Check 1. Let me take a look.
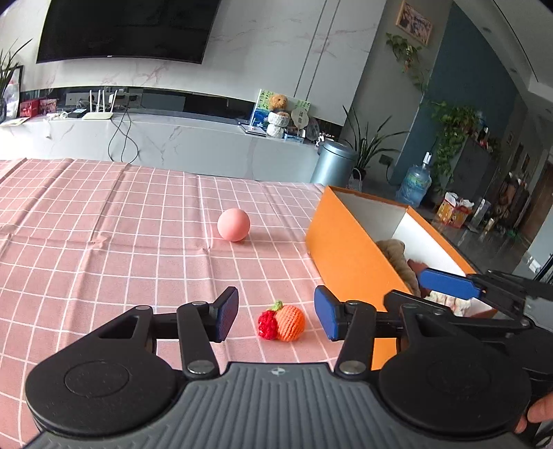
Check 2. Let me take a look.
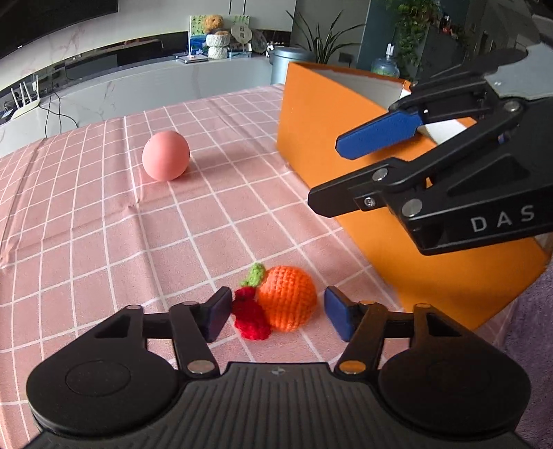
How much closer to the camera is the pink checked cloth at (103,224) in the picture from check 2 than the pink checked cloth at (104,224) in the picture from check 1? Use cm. 14.3 cm
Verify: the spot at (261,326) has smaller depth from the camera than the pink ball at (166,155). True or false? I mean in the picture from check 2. true
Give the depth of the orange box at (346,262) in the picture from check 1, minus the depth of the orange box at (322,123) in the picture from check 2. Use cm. 11.6 cm
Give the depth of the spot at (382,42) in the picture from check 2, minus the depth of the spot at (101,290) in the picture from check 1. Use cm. 149.0 cm
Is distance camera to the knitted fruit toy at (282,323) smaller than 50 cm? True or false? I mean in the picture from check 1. true
